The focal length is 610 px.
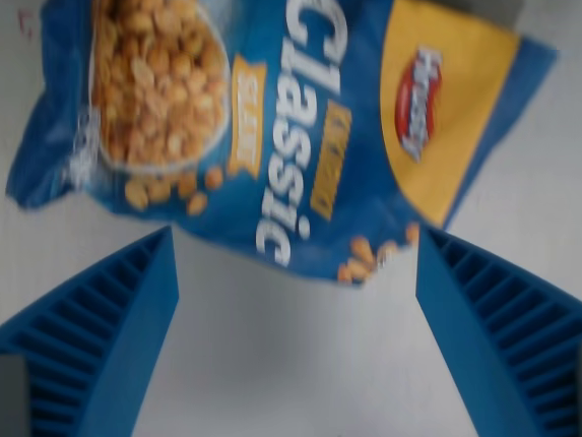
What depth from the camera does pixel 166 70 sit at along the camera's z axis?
289mm

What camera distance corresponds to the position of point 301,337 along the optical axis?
0.352 meters

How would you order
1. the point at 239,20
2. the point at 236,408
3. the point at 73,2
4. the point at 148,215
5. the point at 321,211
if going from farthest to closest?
the point at 236,408 > the point at 148,215 > the point at 321,211 > the point at 239,20 > the point at 73,2

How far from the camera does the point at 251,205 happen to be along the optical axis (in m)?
0.308

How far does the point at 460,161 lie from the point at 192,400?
21.3 centimetres

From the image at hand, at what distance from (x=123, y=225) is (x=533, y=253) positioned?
21.9cm

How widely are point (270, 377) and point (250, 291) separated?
0.194 feet

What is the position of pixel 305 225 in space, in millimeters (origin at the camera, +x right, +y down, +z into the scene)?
(7, 3, 302)

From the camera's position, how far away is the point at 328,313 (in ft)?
1.133

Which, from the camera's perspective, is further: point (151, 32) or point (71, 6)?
point (151, 32)

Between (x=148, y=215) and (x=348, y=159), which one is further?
(x=148, y=215)

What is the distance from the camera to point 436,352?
354 mm

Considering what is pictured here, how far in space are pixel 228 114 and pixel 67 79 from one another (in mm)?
72

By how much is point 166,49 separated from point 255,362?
18.1cm

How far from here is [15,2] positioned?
11.42 inches

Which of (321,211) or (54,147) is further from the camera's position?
(321,211)

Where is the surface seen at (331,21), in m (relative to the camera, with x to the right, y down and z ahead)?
(0.018, -0.086, 0.272)

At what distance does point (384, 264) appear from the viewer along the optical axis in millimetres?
333

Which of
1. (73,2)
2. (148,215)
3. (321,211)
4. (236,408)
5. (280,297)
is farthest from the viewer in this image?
(236,408)

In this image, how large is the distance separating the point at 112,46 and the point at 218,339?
6.59 inches

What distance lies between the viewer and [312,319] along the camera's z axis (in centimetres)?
34.7

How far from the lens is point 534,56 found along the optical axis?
0.260m

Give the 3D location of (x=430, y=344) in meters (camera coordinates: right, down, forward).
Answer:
(0.080, 0.072, 0.352)
